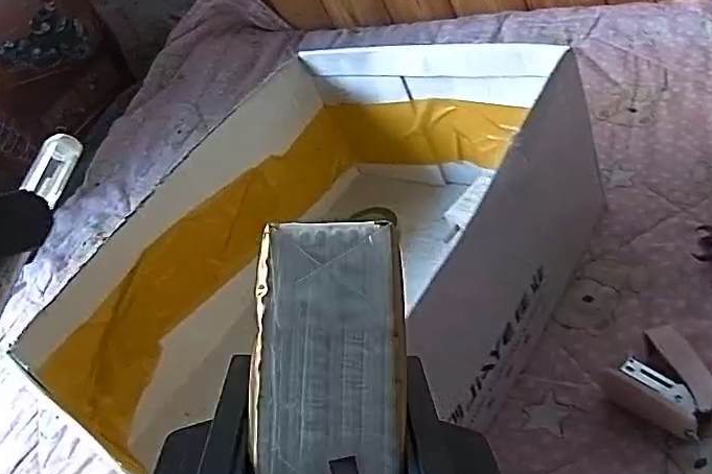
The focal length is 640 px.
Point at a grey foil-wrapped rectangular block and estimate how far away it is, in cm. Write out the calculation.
Position in the image: (329, 357)
Edge pixels: (252, 386), (404, 386)
Apparent size = 404 - 252 = 152 px
Physical size ≈ 2.3 cm
Distance = focal length · physical size / apparent size = 640 · 2.3 / 152 = 9.7 cm
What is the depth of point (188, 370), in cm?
44.5
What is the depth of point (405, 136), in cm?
47.2
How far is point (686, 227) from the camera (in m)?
0.352
